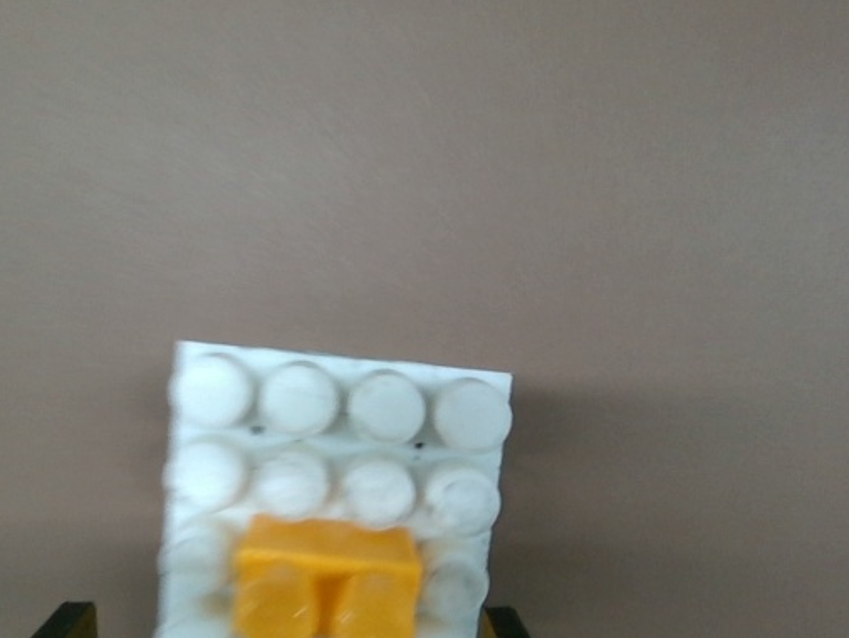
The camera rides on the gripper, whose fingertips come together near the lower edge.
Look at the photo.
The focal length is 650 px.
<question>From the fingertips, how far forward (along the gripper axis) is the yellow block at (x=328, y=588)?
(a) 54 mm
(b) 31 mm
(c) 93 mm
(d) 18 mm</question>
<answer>(a)</answer>
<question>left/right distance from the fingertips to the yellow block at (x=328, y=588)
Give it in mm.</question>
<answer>right: 9 mm</answer>
